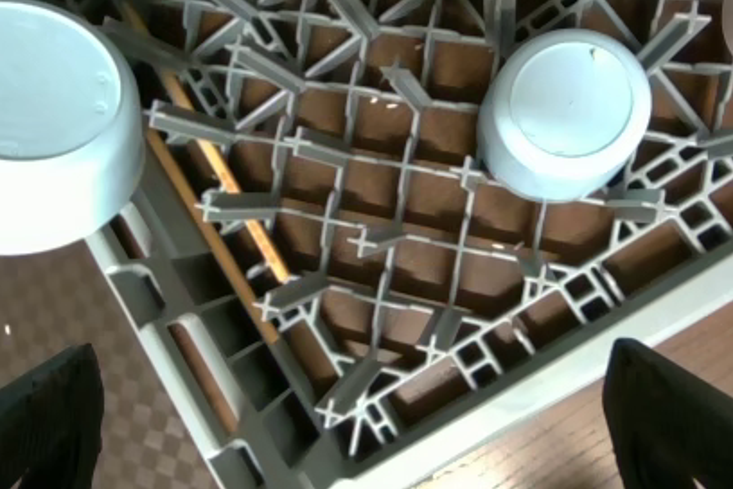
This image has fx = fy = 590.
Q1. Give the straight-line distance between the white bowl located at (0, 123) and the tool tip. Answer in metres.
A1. 0.204 m

